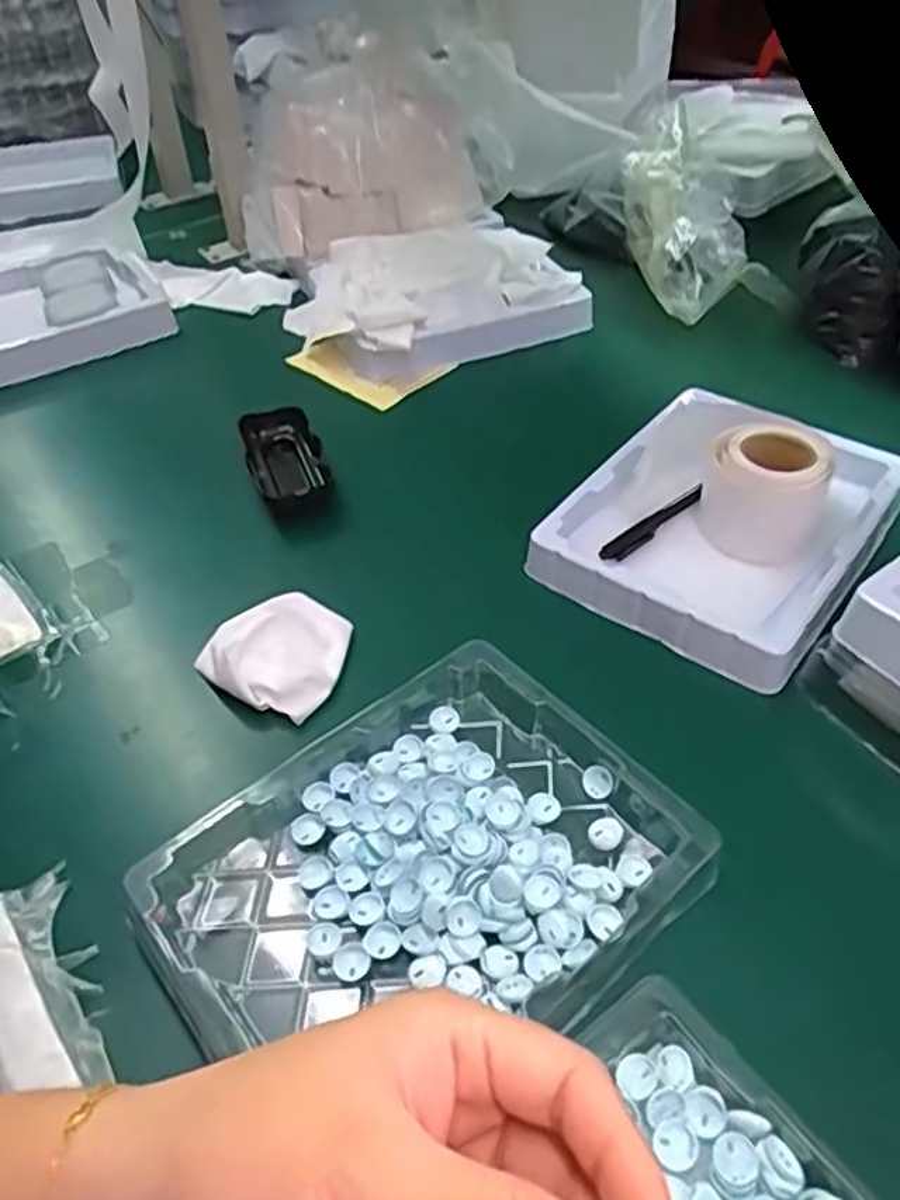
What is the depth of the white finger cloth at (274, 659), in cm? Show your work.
Edges: (220, 626), (332, 693)
Actual size ≈ 7.5 cm
Apparent size = √((332 − 220)² + (693 − 626)²) = 131 px
Focal length ≈ 860 px
Depth = focal length × actual size ÷ apparent size = 860 × 7.5 ÷ 131 = 49.2 cm
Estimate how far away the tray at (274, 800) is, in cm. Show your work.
Edges: (198, 1045), (633, 758)
Actual size ≈ 23.8 cm
Apparent size = √((633 − 198)² + (1045 − 758)²) = 521 px
Depth = focal length × actual size ÷ apparent size = 860 × 23.8 ÷ 521 = 39.3 cm
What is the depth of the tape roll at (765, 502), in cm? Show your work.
Edges: (766, 422), (765, 565)
Actual size ≈ 9.0 cm
Apparent size = √((766 − 765)² + (565 − 422)²) = 143 px
Depth = focal length × actual size ÷ apparent size = 860 × 9.0 ÷ 143 = 54.1 cm
